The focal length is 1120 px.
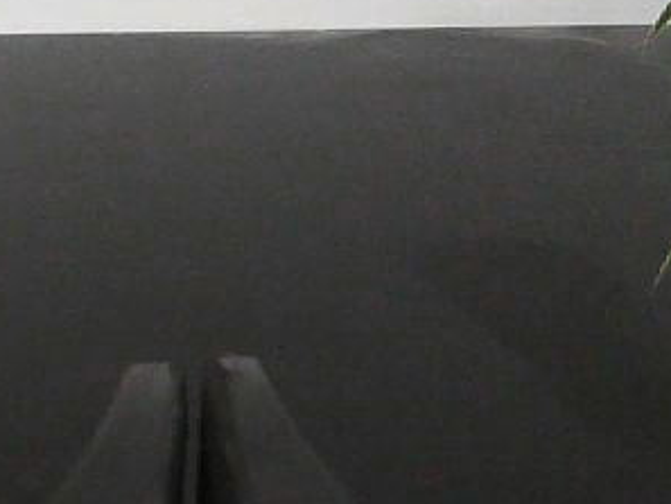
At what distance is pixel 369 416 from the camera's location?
42.3 cm

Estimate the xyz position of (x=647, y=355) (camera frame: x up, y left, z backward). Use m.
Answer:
(-0.041, -0.123, -0.474)

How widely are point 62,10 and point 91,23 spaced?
25mm

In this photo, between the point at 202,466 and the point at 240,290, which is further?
the point at 240,290

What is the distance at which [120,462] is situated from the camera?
9.3cm

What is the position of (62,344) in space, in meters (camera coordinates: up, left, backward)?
(-0.038, 0.111, -0.452)

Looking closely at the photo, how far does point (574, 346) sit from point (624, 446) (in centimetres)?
6.4

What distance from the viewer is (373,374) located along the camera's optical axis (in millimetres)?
448

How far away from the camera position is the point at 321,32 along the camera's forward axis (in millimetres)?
847

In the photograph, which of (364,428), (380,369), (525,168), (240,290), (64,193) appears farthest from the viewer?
(525,168)

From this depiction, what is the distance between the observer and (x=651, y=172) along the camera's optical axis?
2.106ft

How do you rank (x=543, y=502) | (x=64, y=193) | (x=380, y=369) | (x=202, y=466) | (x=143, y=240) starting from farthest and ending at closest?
(x=64, y=193) > (x=143, y=240) > (x=380, y=369) > (x=543, y=502) > (x=202, y=466)

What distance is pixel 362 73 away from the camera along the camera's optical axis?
762 mm

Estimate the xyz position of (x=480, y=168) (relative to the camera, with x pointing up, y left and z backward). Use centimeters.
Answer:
(4.7, -8.0, -63.2)

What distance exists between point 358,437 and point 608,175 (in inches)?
11.21

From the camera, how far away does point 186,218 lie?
1.840 feet

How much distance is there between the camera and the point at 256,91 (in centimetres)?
72.3

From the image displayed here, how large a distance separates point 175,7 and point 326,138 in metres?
0.251

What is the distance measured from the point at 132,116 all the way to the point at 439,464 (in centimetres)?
35.4

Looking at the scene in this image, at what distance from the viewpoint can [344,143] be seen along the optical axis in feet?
2.150

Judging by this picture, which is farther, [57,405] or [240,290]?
[240,290]

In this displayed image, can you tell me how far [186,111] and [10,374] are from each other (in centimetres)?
29.2

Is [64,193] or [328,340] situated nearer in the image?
[328,340]
